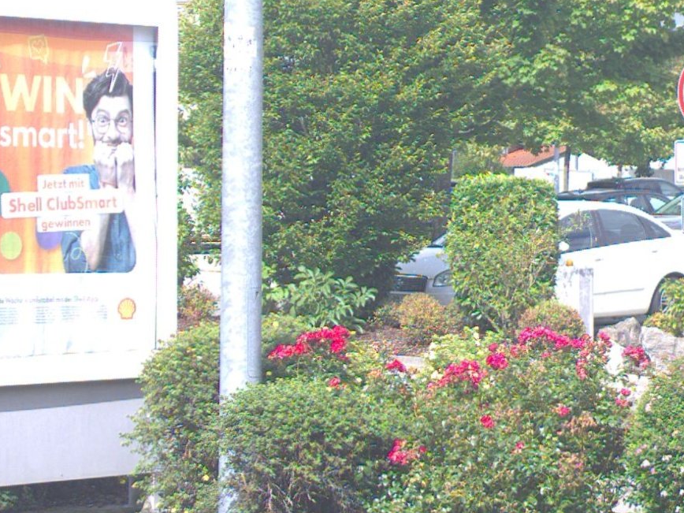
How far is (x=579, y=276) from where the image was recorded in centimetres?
2652

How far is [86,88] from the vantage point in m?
13.5

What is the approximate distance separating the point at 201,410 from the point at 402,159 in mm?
14056

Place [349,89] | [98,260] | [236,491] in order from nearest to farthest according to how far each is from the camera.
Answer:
[236,491] < [98,260] < [349,89]

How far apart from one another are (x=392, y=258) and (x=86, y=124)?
1346cm

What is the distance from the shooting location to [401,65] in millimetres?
26389

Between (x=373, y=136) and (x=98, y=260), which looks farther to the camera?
(x=373, y=136)

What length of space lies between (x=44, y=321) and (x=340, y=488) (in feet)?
7.80

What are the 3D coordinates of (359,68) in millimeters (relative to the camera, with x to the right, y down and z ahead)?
(187, -1939, 28110)

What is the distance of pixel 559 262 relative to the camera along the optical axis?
2478 cm

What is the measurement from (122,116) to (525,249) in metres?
11.3

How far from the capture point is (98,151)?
1360 centimetres

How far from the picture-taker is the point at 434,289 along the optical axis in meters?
28.6

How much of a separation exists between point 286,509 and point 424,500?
0.60 meters

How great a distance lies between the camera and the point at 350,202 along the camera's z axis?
88.3 feet

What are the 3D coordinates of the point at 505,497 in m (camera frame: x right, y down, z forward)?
(0.68, 0.99, 11.18)

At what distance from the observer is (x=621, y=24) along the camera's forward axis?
30.8m

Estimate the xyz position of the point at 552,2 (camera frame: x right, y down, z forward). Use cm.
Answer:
(228, -275, 2933)

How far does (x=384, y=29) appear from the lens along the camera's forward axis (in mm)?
26416

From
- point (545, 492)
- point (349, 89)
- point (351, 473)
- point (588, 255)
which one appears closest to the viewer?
point (545, 492)

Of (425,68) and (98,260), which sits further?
(425,68)

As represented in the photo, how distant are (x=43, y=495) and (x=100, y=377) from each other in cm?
122

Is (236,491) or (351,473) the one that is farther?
(236,491)
